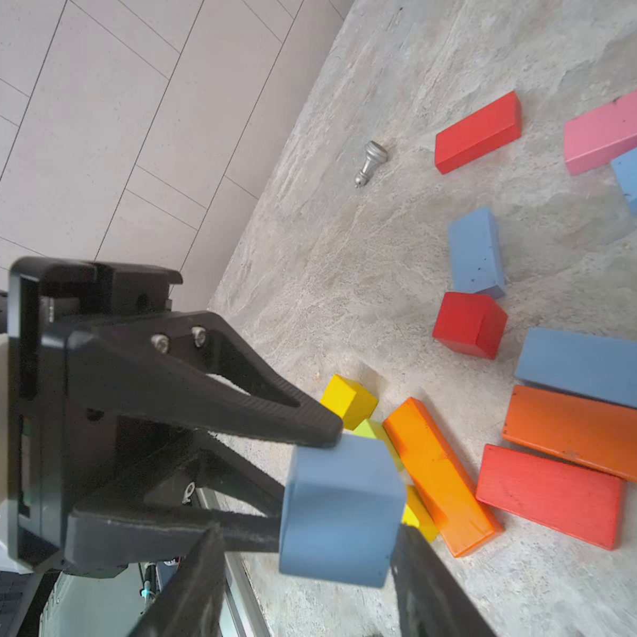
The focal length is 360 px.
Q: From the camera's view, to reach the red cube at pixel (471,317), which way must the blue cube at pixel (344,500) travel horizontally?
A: right
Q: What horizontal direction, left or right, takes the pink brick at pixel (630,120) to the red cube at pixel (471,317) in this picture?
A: left
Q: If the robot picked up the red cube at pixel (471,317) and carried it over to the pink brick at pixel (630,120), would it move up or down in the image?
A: up
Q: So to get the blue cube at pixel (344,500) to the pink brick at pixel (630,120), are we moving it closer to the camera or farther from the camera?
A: farther
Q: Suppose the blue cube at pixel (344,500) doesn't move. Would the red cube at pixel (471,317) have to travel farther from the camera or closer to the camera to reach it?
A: closer
